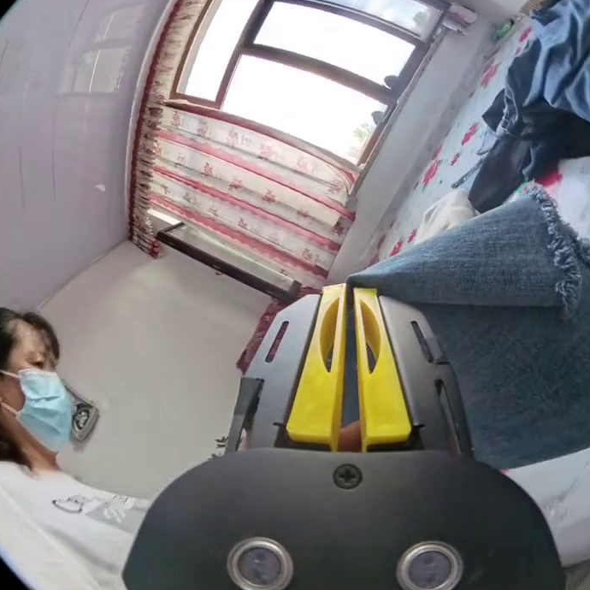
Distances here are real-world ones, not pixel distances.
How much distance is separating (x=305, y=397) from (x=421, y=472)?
0.129 ft

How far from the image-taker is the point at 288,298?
1.980 meters

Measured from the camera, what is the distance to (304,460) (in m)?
0.049

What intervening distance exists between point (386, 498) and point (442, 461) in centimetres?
1.6

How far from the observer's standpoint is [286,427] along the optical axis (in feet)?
0.211

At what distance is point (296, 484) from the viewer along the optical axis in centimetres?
4.5

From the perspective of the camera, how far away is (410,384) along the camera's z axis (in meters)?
0.066

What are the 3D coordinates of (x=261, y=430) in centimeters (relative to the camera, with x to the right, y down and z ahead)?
(-1.1, 3.8, 6.3)

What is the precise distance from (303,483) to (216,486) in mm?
21

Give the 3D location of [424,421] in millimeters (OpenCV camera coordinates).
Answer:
(35, 36, 56)

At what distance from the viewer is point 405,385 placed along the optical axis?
0.216ft

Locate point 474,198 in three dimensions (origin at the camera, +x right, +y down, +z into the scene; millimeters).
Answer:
(575, -321, 609)

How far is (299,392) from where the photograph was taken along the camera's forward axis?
0.072m

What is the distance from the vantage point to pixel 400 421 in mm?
58

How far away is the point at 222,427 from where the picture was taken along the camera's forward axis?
1689 millimetres

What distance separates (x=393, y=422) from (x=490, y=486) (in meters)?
0.031
